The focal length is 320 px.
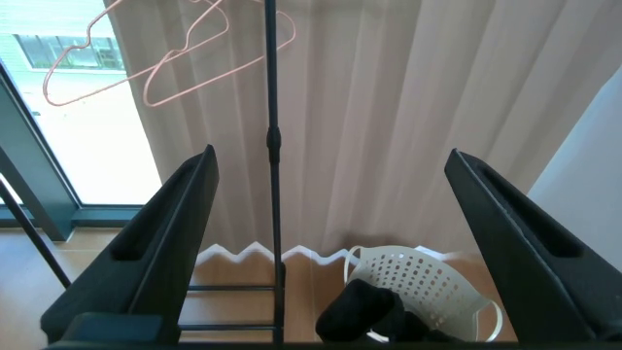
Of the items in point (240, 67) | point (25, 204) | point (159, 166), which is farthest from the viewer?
point (25, 204)

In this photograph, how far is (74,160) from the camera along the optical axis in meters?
1.328

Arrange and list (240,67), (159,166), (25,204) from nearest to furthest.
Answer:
(240,67)
(159,166)
(25,204)

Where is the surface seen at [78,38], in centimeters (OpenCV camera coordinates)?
(-73.8, -42.8, 99.3)

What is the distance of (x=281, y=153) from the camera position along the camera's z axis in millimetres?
1021

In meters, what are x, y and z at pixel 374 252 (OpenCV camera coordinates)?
(0.219, 0.269, 1.087)

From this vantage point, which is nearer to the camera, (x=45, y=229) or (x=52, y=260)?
(x=52, y=260)

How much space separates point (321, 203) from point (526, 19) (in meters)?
0.816

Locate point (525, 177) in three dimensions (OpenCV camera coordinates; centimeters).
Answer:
(77.3, 1.4, 113.9)

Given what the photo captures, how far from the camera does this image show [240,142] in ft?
3.446

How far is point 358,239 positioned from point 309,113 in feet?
2.115

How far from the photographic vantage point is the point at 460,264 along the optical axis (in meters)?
1.461

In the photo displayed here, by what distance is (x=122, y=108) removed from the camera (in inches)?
45.78

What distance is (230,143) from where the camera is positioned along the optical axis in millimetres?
1032

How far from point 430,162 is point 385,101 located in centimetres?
30.3

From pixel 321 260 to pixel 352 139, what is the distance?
2.154ft

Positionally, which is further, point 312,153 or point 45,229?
point 45,229

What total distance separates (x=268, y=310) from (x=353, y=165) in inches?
26.06

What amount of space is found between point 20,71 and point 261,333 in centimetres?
124.4

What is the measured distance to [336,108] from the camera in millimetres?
934

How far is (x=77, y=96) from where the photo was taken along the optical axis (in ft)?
3.713

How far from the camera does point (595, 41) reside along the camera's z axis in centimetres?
81.0

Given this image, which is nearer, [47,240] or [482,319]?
[482,319]
